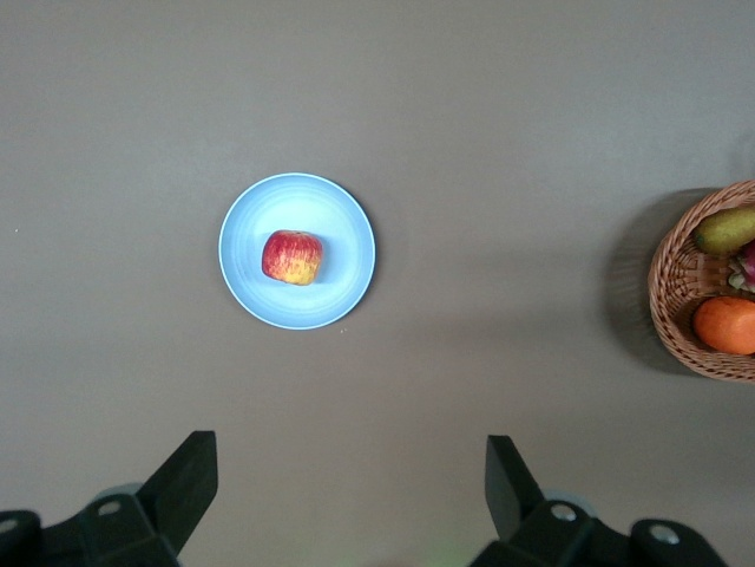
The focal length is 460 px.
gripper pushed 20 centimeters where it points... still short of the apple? yes
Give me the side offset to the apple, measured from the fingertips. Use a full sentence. The arm's lateral step to align the jaws with the apple is 9.4 centimeters to the left.
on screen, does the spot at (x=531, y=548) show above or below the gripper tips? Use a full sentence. In the photo, the spot at (x=531, y=548) is below the gripper tips.
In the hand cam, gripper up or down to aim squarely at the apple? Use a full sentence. Aiming the end effector at the apple requires, in the camera image, a move up.
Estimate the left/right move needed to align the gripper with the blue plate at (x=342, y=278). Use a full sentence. Measured left/right from the fingertips, the blue plate sits 4.1 centimeters to the left.
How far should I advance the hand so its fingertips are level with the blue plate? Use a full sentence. In the gripper's forward direction, the gap from the tips to the blue plate measures 44.0 centimeters.
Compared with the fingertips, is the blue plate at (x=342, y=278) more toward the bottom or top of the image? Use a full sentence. The blue plate at (x=342, y=278) is closer to the top edge than the fingertips.
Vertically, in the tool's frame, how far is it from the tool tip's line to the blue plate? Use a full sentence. In the gripper's frame, the blue plate sits relative to its pointing line, up or down, at 3.7 centimeters up.
